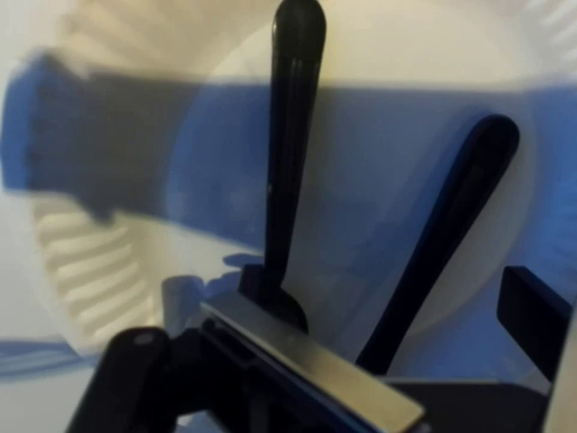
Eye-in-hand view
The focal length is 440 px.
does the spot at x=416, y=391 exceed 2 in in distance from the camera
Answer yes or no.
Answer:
Yes.
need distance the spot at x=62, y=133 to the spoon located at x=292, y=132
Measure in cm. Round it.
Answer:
About 7 cm, straight-line.
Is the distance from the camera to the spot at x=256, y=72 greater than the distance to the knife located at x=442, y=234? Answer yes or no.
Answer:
No.
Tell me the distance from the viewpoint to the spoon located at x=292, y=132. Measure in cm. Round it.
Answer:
Maybe 14 cm.
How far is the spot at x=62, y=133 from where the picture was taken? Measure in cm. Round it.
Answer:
Looks like 12 cm.
